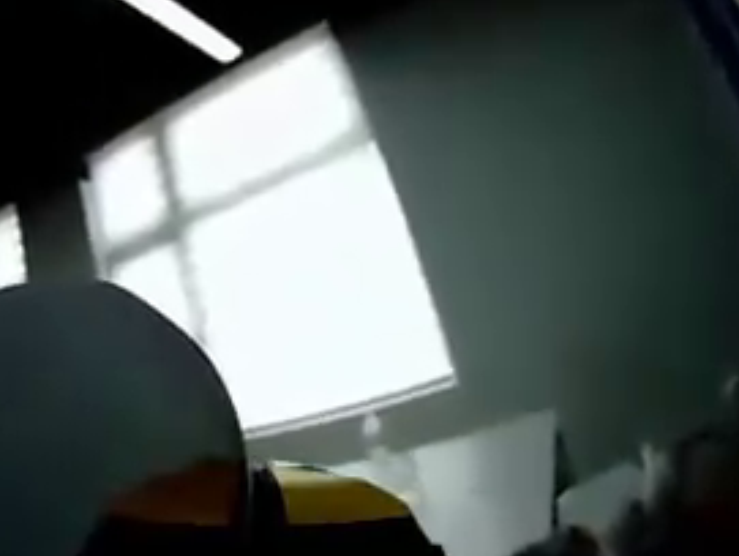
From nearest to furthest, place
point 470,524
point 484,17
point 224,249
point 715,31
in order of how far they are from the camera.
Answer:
point 470,524
point 715,31
point 484,17
point 224,249

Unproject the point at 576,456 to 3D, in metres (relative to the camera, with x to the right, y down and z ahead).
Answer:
(0.888, 0.753, 2.224)

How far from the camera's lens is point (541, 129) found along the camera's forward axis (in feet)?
7.582

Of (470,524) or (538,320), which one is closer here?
(470,524)

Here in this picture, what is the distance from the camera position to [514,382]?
7.644 feet

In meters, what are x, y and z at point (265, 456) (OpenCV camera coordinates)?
(-0.469, 0.878, 2.685)

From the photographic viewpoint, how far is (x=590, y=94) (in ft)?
7.318

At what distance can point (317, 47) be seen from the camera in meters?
2.670

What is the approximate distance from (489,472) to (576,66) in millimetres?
1724

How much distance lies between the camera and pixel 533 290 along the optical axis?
231.8 centimetres

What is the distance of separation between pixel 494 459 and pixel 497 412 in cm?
91.5

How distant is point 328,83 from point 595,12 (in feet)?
4.330

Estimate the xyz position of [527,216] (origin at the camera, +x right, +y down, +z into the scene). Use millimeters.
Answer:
(665, -236, 2330)

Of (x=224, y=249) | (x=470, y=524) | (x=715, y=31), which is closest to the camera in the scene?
(x=470, y=524)

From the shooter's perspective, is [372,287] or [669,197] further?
[372,287]

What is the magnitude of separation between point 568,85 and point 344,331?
4.760 ft

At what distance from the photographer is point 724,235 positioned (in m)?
2.029

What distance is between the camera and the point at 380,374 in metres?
2.528

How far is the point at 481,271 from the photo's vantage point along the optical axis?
2.394m

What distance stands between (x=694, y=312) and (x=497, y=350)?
852 mm

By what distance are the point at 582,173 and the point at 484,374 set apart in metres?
0.913

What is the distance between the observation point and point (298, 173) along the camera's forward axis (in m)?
2.684

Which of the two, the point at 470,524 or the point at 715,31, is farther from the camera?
the point at 715,31
